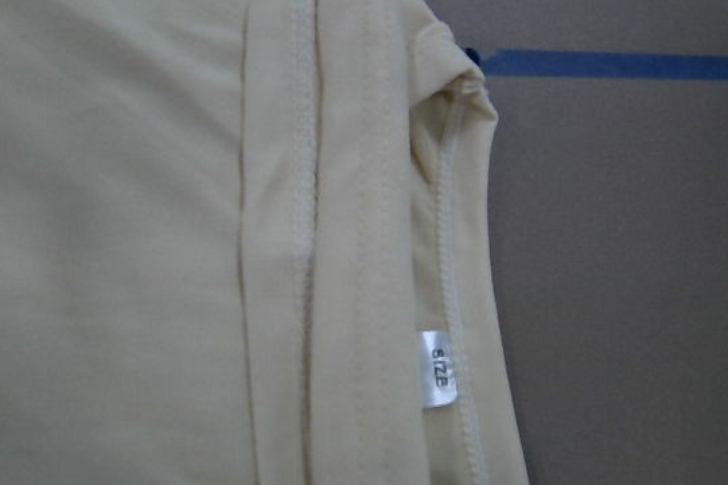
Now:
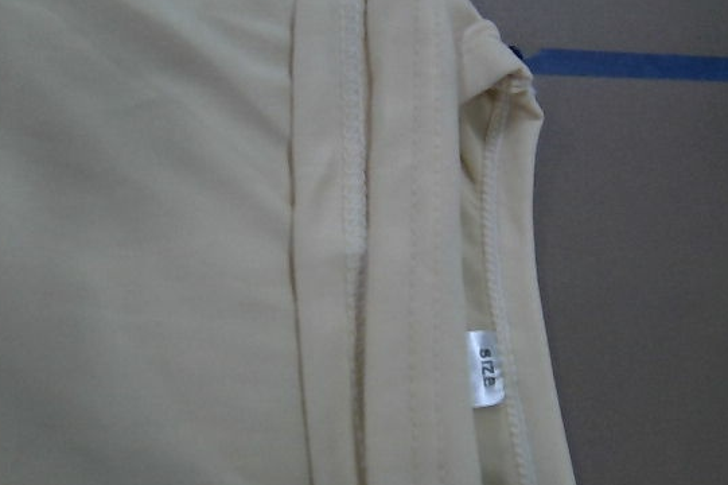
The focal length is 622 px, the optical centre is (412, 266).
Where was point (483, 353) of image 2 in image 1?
[436, 353]
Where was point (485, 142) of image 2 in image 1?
[440, 143]
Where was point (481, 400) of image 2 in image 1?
[433, 400]
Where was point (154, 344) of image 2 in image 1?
[98, 346]
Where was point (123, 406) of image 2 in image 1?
[66, 407]
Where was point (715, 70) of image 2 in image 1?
[678, 67]
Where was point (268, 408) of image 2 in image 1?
[214, 409]
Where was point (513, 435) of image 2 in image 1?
[465, 435]
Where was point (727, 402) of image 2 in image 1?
[689, 400]
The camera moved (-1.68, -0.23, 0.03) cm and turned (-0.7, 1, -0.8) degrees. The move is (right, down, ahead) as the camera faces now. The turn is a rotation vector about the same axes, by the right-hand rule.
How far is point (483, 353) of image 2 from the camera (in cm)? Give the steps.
Same point in image 1: (436, 353)
Lens distortion: small
Corrected for the turn = (436, 353) rotated by (0.7, -1, 0.8) degrees = (424, 345)
Shift in x = 424 − 483 = -59 px
Pixels from centre = 424 − 412 = 12 px
Depth = (focal length × move right − pixels from centre × move ahead) ÷ shift = (622 × (-1.68) − 12 × 0.03) ÷ (-59) = (-1044.96 − 0.36) ÷ (-59) = -1045.32 ÷ (-59) = 17.7 cm
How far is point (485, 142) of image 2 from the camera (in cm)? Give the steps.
Same point in image 1: (440, 143)
Lens distortion: small
Corrected for the turn = (440, 143) rotated by (0.7, -1, 0.8) degrees = (431, 135)
Shift in x = 431 − 485 = -54 px
Pixels from centre = 431 − 412 = 19 px
Depth = (focal length × move right − pixels from centre × move ahead) ÷ shift = (622 × (-1.68) − 19 × 0.03) ÷ (-54) = (-1044.96 − 0.57) ÷ (-54) = -1045.53 ÷ (-54) = 19.4 cm
